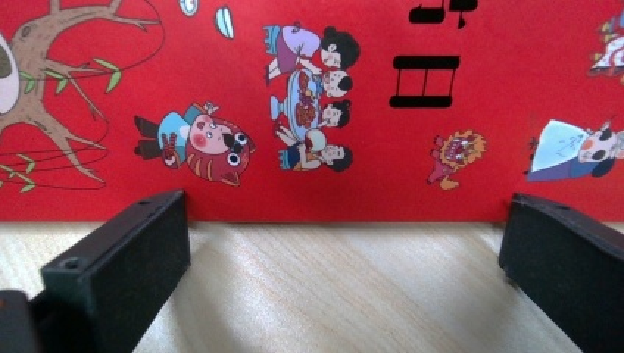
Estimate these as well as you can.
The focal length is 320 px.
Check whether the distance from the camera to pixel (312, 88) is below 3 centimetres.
no

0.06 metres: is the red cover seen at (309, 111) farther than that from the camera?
yes

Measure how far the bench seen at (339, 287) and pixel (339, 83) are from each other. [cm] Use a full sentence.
As the crow flies, the bench seen at (339, 287) to pixel (339, 83) is 5.6 centimetres.

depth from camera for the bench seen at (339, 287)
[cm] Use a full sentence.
The z-distance from the camera to the bench seen at (339, 287) is 9.1 centimetres.

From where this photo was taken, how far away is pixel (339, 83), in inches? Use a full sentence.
From where the picture was taken, pixel (339, 83) is about 2.9 inches away.

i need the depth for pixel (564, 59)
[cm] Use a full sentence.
In this image, the depth of pixel (564, 59) is roughly 7.1 centimetres.

